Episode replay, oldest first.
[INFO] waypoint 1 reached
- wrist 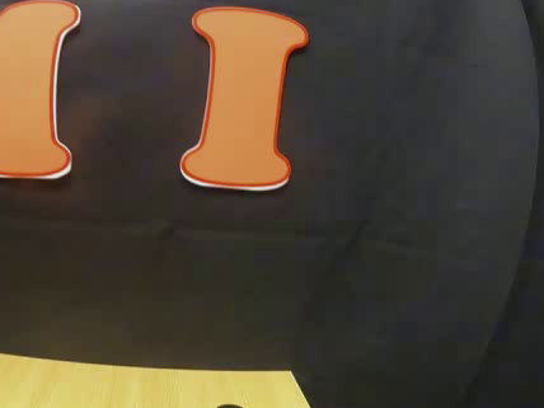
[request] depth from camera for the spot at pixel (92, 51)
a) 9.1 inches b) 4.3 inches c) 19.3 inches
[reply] c
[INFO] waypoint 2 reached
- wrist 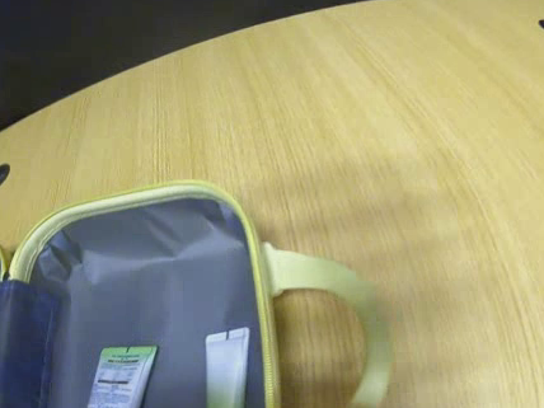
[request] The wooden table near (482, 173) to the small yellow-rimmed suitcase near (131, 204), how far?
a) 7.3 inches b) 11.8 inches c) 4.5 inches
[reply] b
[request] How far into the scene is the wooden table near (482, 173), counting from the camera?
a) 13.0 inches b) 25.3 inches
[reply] a
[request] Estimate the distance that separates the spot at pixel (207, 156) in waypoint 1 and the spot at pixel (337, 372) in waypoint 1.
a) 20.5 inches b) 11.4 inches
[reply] a
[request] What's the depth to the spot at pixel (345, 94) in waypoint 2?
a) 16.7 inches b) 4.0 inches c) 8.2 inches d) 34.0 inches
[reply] a
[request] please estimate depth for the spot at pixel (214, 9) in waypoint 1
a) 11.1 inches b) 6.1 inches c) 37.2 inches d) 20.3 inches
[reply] d
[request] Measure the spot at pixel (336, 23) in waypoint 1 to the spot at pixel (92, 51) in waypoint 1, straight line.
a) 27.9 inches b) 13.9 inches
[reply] b
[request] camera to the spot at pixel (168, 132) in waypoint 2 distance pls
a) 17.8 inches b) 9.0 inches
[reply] a
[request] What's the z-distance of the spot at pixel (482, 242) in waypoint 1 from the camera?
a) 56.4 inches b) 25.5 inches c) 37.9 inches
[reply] b
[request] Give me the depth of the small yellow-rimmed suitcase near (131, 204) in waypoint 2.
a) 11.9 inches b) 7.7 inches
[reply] a
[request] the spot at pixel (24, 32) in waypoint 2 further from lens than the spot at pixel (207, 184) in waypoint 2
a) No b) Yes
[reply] b
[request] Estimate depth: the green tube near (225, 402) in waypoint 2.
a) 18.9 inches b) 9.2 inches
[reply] b
